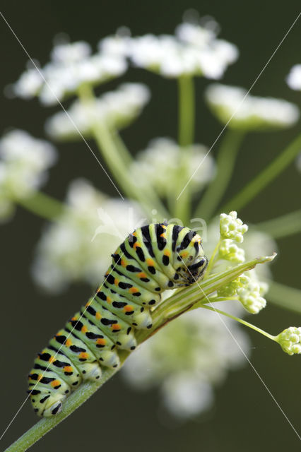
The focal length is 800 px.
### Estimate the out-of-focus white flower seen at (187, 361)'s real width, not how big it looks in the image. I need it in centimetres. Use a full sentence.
The width of the out-of-focus white flower seen at (187, 361) is 2.3 centimetres.

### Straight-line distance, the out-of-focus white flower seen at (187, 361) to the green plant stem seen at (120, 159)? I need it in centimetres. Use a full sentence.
The actual distance between the out-of-focus white flower seen at (187, 361) and the green plant stem seen at (120, 159) is close to 4.0 centimetres.

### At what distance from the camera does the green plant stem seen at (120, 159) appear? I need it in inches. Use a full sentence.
The green plant stem seen at (120, 159) appears at a camera distance of 5.6 inches.

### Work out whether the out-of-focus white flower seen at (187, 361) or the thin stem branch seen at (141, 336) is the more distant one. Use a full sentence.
Ranking the out-of-focus white flower seen at (187, 361) and the thin stem branch seen at (141, 336) by depth, the farther comes out as the out-of-focus white flower.

